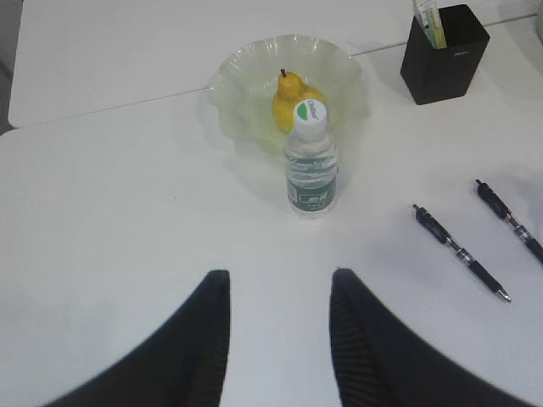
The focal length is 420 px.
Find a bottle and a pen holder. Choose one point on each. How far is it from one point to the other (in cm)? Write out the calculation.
Bottle: pixel (310, 147), depth: about 40.9 cm
Pen holder: pixel (436, 75), depth: about 55.9 cm
Difference in the image plane: about 21.2 cm
Depth difference = 55.9 - 40.9 = 15.0 cm
Distance = sqrt(difference in the image plane^2 + depth difference^2) = sqrt(21.2^2 + 15.0^2) = 26.0 cm
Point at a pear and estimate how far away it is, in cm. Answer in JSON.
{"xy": [293, 91], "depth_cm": 53.9}
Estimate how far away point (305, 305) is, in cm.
47.2
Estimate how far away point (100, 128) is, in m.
0.636
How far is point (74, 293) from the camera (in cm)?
50.4
